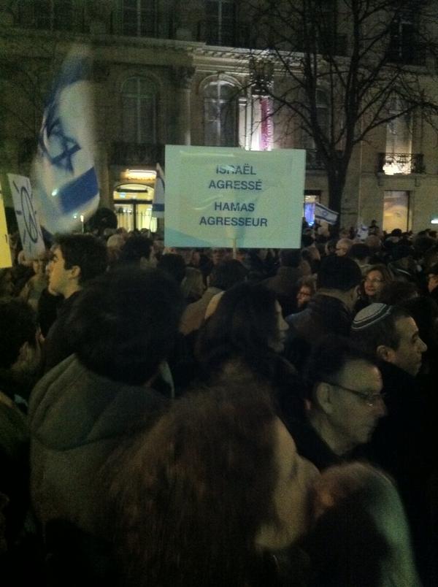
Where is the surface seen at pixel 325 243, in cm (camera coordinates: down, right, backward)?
(-86, 184, -1086)

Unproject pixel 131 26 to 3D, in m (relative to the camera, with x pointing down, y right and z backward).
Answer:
(-10.76, -3.52, -25.33)

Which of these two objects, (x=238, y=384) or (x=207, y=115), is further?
(x=207, y=115)

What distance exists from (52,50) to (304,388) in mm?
22808

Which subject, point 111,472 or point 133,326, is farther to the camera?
point 133,326

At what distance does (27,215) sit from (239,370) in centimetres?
268

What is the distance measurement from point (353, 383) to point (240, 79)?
25.8m

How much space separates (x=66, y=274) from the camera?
346 centimetres

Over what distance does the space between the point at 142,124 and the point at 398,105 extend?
10.2 metres

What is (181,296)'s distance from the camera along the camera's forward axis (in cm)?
209

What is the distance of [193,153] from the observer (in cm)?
433

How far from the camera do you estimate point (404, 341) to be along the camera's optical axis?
8.93 feet

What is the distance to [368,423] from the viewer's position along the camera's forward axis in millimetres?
2068

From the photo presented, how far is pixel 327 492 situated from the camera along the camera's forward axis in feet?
4.42

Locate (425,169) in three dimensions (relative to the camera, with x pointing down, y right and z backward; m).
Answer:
(-5.61, 9.34, -28.34)

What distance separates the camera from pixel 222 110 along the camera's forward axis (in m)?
25.4

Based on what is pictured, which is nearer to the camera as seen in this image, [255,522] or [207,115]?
[255,522]

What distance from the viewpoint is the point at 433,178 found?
28.8m

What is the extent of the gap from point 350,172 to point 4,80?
1440 cm

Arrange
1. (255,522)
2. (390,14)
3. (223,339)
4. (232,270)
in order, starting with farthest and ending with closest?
1. (390,14)
2. (232,270)
3. (223,339)
4. (255,522)

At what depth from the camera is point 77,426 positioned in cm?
167

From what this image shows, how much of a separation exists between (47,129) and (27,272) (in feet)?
4.88

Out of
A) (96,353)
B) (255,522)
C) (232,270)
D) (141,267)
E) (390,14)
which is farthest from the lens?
(390,14)
